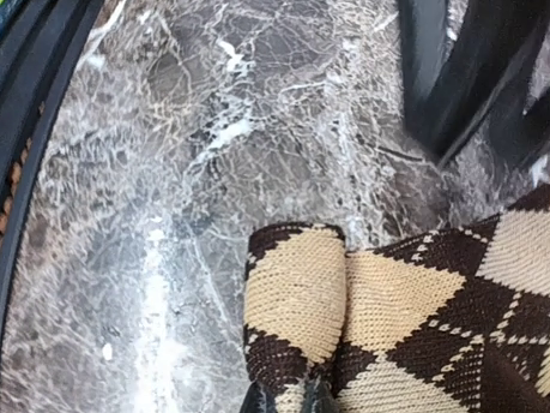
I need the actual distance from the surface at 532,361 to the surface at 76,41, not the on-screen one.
25.5 centimeters
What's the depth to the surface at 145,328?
11.7 centimeters
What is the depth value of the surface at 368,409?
9.6 centimeters
